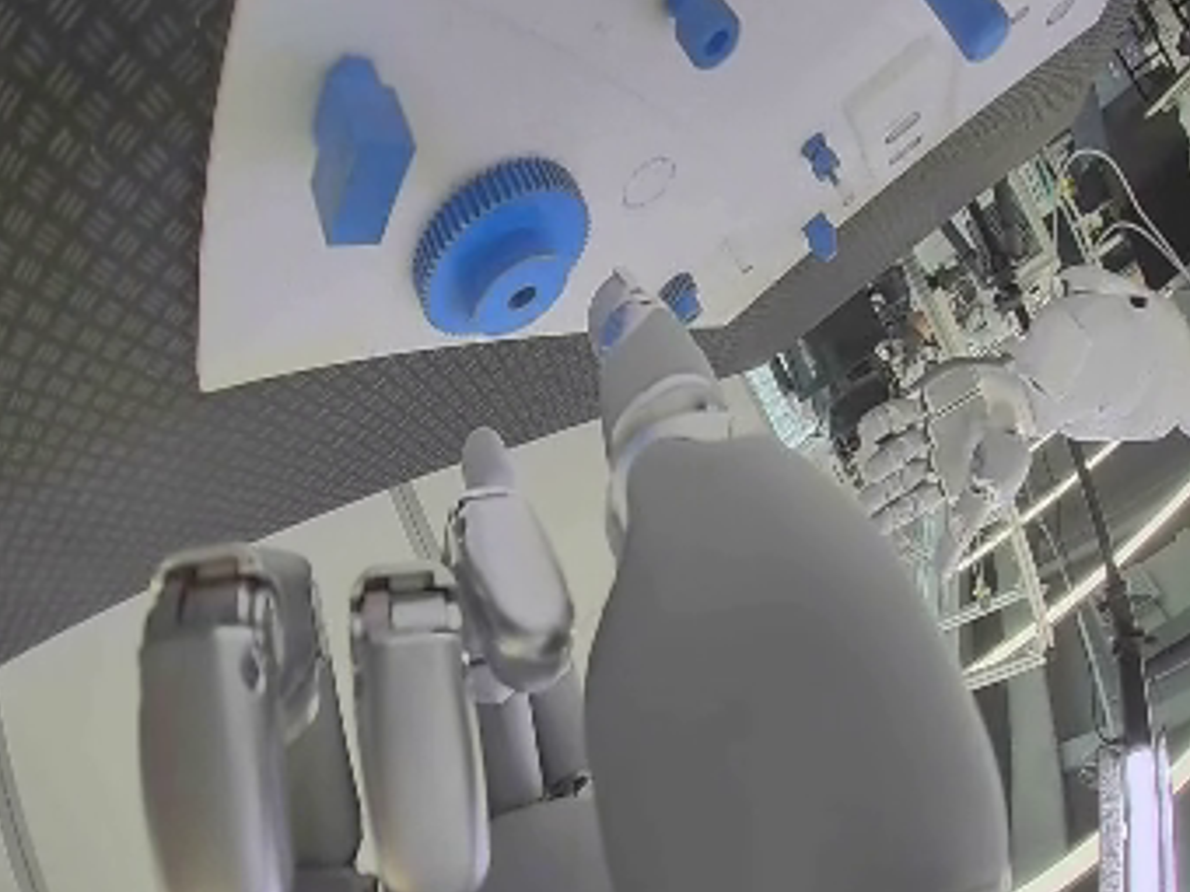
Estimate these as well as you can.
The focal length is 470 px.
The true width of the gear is 0.05 m.
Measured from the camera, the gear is 0.12 m away.
